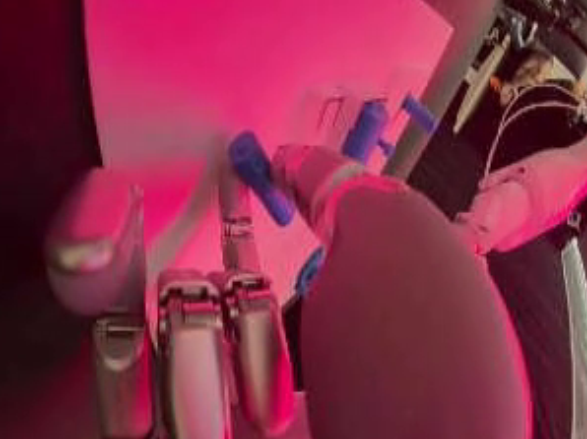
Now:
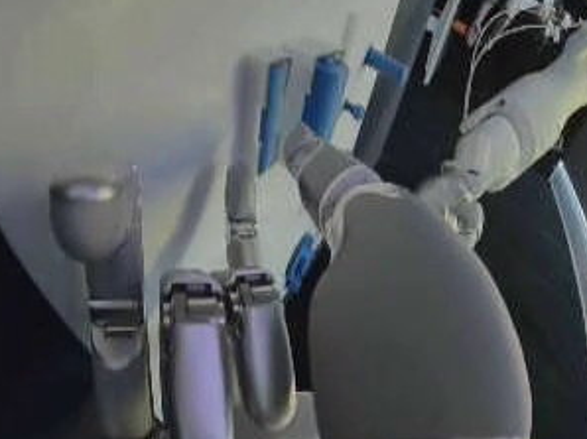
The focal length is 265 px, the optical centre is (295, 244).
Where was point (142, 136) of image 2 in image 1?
[220, 134]
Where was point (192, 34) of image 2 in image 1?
[273, 64]
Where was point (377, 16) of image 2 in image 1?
[418, 68]
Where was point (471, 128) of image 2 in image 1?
[490, 187]
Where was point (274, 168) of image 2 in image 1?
hidden
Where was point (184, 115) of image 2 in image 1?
[253, 125]
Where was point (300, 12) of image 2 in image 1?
[355, 59]
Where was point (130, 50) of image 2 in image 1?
[228, 66]
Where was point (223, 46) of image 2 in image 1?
[293, 77]
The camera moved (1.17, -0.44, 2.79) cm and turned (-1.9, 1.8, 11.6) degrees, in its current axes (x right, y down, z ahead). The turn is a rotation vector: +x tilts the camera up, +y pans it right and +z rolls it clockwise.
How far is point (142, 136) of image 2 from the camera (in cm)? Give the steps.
Same point in image 1: (220, 134)
Lens distortion: too large to triangulate
Depth by eye ≈ 9.0 cm
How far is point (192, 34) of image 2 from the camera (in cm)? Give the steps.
Same point in image 1: (273, 64)
Lens distortion: too large to triangulate
Depth by eye ≈ 8.7 cm
